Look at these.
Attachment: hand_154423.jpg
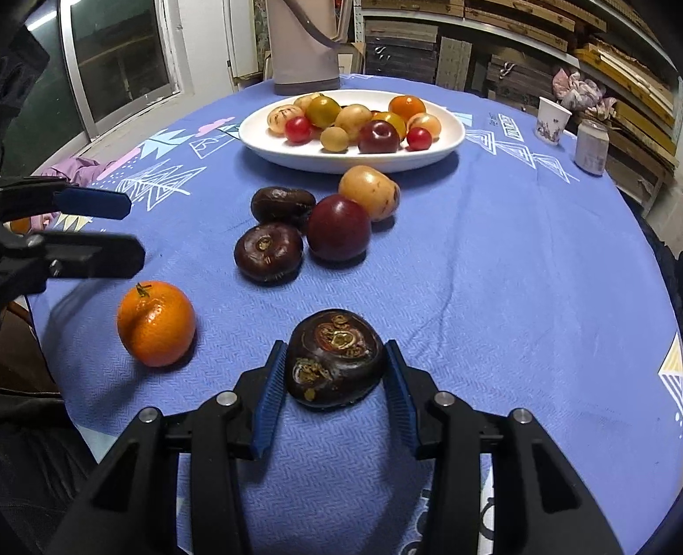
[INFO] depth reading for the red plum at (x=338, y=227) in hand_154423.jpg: 0.147 metres
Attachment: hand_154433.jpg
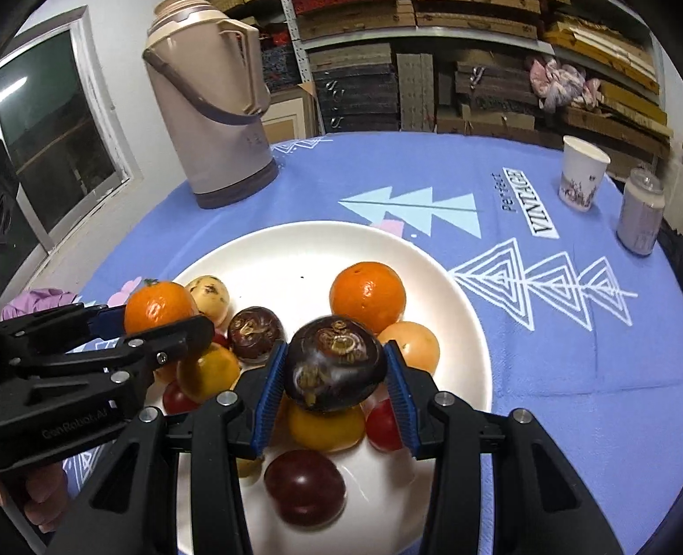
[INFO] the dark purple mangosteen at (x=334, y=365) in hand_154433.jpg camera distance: 0.100 metres
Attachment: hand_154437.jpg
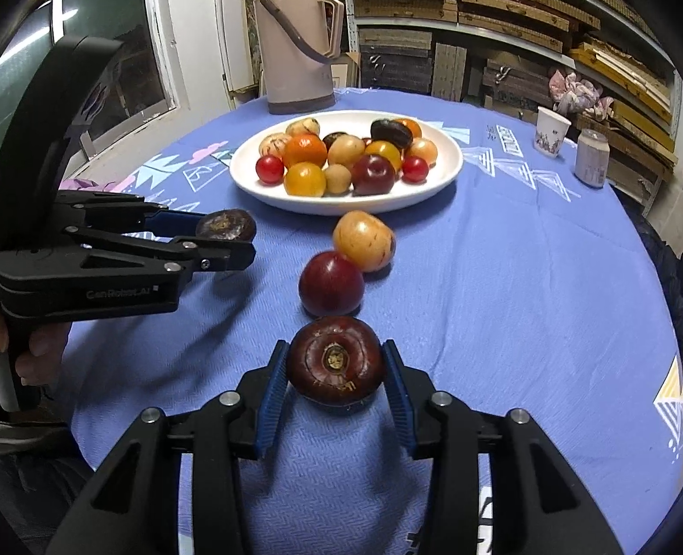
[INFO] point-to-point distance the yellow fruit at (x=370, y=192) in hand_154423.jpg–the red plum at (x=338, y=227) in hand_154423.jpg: 0.038 metres
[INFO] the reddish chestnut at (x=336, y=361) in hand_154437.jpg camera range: 0.108 metres
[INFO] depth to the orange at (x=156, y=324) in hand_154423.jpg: 0.104 metres
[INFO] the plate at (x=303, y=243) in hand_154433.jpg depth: 0.231 metres
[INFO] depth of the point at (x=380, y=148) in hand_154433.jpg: 0.426 metres
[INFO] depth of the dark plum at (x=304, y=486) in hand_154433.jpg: 0.085 metres
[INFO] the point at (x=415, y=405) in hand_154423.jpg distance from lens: 0.075 metres
